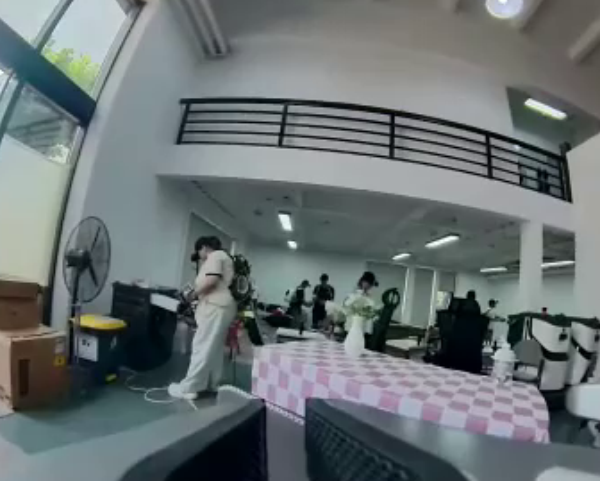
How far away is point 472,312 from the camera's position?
7.377 ft

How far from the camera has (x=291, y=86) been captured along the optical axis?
3426 millimetres

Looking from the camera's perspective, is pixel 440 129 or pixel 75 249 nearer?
pixel 75 249

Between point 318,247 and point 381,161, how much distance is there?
9.007ft

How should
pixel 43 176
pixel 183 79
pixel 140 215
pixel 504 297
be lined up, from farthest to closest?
pixel 504 297 → pixel 183 79 → pixel 140 215 → pixel 43 176

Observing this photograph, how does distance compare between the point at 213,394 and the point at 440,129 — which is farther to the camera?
the point at 440,129

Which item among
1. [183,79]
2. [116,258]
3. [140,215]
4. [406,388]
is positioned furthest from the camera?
[183,79]

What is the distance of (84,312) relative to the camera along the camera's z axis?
1912mm

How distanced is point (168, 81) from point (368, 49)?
2796 millimetres

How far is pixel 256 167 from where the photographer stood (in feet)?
10.01

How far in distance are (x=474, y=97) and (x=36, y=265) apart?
5616mm

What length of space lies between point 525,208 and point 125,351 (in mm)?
4901

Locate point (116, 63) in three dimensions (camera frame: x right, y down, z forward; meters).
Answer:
(-1.839, -1.898, 2.199)

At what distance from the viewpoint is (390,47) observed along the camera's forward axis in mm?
3535

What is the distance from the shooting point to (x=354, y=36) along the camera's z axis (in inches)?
138.80

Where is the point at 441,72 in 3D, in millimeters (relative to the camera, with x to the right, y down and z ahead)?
(2108, -2541, 3493)

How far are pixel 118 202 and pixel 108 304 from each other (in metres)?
1.04

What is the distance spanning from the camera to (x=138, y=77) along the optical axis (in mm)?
2389

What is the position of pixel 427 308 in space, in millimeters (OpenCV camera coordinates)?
(2648, 1349, 5115)

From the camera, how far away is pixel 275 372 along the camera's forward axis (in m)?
1.08

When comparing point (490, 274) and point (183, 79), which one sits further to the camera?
point (490, 274)

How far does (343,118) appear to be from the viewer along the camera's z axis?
3.33m

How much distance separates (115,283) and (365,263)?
4421 millimetres
